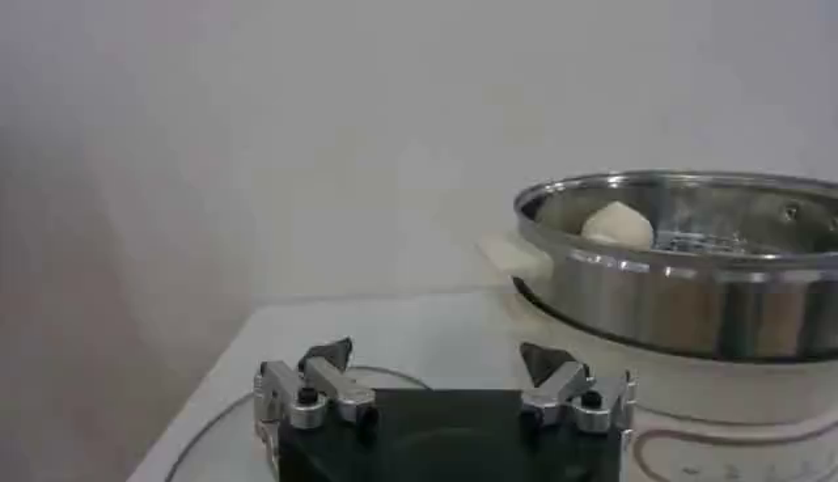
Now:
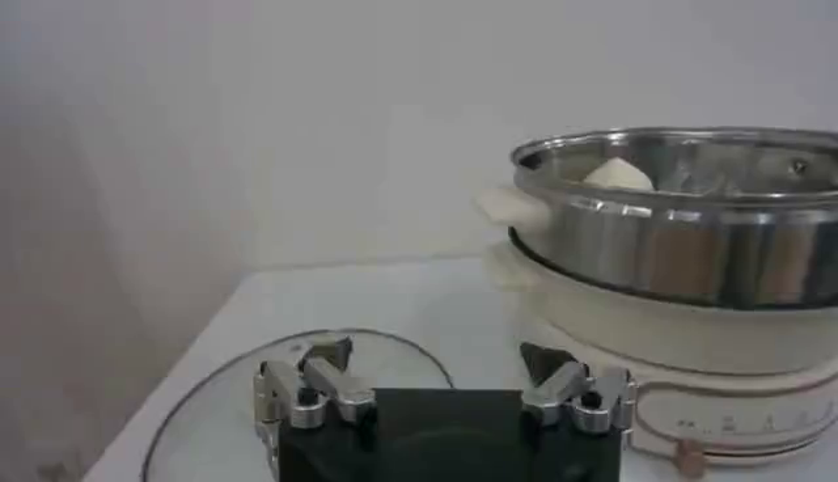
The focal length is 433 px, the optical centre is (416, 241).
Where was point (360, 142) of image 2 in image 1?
[367, 179]
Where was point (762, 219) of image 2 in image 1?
[756, 278]
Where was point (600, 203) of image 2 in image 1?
[599, 257]
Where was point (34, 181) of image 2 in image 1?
[51, 217]
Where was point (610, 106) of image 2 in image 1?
[610, 145]
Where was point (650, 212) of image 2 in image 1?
[647, 268]
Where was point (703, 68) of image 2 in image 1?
[699, 109]
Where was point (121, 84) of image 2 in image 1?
[137, 125]
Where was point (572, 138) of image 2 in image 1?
[573, 180]
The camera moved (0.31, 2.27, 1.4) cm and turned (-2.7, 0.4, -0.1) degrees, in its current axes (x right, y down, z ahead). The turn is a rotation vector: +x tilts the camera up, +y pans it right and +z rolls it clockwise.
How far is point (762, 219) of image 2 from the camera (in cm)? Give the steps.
Same point in image 1: (756, 278)
Lens distortion: small
Without the rotation = (756, 278) rotated by (2.7, -0.4, 0.1) degrees = (750, 258)
Disparity in y = 258 − 219 = 39 px
Pixels from centre = 258 − 241 = 17 px
Depth = (focal length × move down − pixels from centre × move ahead) ÷ disparity = (433 × 2.27 − 17 × 1.4) ÷ 39 = (982.91 − 23.8) ÷ 39 = 959.11 ÷ 39 = 24.6 cm
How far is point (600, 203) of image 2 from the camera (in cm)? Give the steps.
Same point in image 1: (599, 257)
Lens distortion: small
Without the rotation = (599, 257) rotated by (2.7, -0.4, 0.1) degrees = (595, 237)
Disparity in y = 237 − 203 = 34 px
Pixels from centre = 237 − 241 = -4 px
Depth = (focal length × move down − pixels from centre × move ahead) ÷ disparity = (433 × 2.27 − (-4) × 1.4) ÷ 34 = (982.91 − (-5.6)) ÷ 34 = 988.51 ÷ 34 = 29.1 cm
